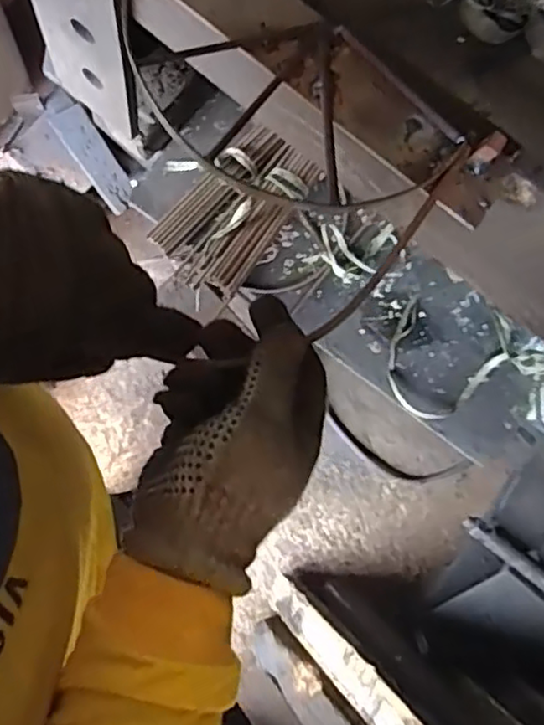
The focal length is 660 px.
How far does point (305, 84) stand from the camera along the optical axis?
14.69 inches

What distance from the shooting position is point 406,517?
134.8cm

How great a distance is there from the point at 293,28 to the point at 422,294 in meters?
0.644

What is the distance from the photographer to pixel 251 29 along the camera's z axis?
0.371 metres

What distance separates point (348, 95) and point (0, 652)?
33.4 centimetres

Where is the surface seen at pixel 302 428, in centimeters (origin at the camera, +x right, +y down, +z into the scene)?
(1.3, 3.1, 35.3)

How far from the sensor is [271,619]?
125.7 centimetres

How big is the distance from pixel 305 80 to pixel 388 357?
2.056ft

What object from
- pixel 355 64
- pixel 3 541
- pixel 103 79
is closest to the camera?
pixel 3 541

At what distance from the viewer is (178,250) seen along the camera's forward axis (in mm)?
921

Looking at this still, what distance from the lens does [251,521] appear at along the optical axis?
320 mm

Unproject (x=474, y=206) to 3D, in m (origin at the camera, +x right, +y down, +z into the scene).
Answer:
(0.115, -0.093, 0.385)

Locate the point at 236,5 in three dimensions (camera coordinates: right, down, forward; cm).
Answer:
(-2.1, -21.7, 37.0)

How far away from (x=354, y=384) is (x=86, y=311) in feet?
3.596

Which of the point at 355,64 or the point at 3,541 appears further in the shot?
the point at 355,64

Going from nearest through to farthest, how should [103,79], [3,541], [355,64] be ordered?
[3,541] → [355,64] → [103,79]

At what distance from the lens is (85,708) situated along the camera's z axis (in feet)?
1.014

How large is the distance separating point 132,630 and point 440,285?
779 millimetres

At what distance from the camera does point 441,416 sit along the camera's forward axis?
956 millimetres

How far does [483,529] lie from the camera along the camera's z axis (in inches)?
37.45

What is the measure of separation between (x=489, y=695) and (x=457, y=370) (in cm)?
55.4

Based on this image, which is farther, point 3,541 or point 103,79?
point 103,79
